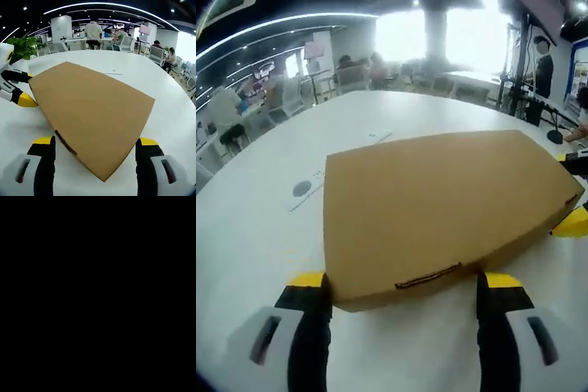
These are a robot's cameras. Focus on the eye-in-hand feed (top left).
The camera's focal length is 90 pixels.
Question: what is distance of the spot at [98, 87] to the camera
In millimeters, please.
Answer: Approximately 152 millimeters.

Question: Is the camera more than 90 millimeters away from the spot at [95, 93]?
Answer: Yes.

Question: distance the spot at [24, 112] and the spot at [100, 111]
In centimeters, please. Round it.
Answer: Approximately 27 centimeters.

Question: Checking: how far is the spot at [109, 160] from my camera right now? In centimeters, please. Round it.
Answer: Approximately 7 centimeters.

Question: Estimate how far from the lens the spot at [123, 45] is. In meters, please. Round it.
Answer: Approximately 2.07 meters.

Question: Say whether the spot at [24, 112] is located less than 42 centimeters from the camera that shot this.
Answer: Yes.

